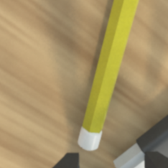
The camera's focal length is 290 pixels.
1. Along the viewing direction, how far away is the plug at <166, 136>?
Around 5.1 inches.
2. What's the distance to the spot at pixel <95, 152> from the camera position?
Around 5.5 inches.
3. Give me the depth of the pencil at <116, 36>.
Around 4.3 inches.
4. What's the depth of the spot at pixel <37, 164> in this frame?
Around 5.4 inches.
